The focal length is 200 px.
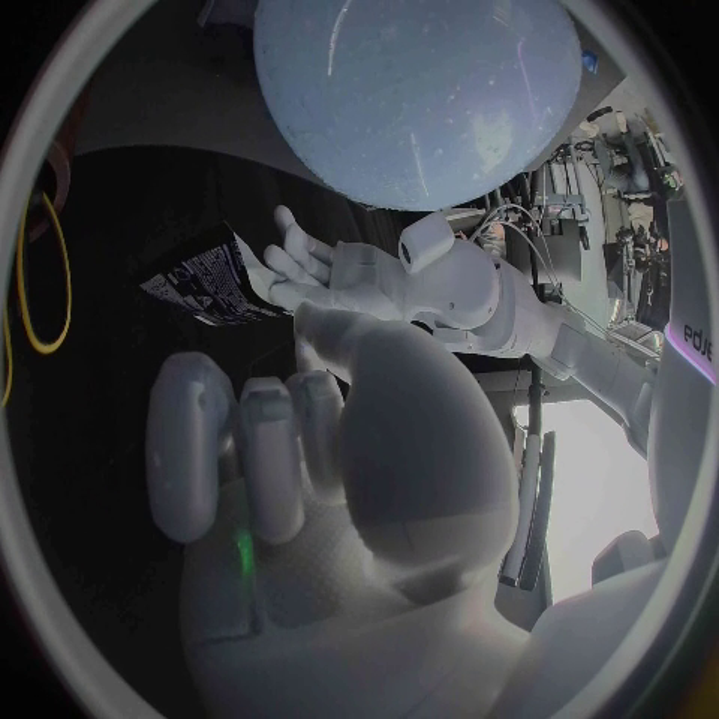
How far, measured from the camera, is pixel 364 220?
1448 millimetres

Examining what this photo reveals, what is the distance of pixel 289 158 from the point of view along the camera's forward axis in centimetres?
27.2

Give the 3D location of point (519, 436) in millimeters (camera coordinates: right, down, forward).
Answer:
(499, 189, 471)

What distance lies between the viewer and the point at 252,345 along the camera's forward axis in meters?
0.60

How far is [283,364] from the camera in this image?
0.73 metres

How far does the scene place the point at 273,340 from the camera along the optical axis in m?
0.68

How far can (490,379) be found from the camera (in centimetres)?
241.0

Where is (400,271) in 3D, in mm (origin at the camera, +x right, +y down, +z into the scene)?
(52, -77, 210)

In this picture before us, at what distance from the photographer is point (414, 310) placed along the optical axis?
0.21m

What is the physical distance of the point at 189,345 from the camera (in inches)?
16.19

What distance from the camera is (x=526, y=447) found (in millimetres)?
442
